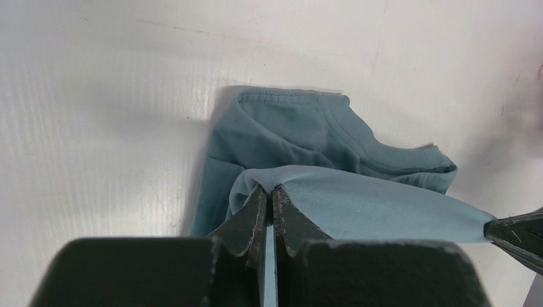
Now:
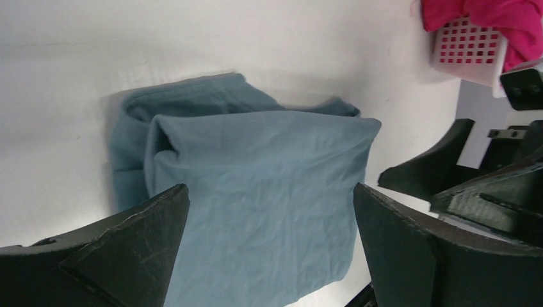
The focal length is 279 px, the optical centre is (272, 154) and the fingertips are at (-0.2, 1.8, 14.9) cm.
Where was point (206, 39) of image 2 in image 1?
[324, 57]
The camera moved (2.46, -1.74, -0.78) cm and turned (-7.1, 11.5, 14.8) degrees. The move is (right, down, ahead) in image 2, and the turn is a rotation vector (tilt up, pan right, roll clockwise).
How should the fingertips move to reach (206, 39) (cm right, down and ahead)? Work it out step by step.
In image 1: (324, 57)
Lens distortion: small
Corrected for the turn = (324, 57) rotated by (7.1, -11.5, -14.8) degrees = (237, 14)
Parallax in x = 237 - 206 = 31 px
Pixels from centre = 237 - 272 = -35 px
Depth = (focal length · move right - pixels from centre · move ahead) / parallax = (279 · 2.46 - (-35) · (-0.78)) / 31 = (686.34 - 27.3) / 31 = 659.04 / 31 = 21.3 cm
Right of the camera = (x - centre x) · depth / focal length = (206 - 272) · 21.3 / 279 = -5.0 cm
Down from the camera = (y - centre y) · depth / focal length = (39 - 154) · 21.3 / 279 = -8.8 cm
From the fingertips = (right, down, depth) - fingertips = (-5.0, -8.8, 21.3) - (-0.2, 1.8, 14.9) = (-4.8, -10.6, 6.4) cm
Would the fingertips close on that exact spot? no
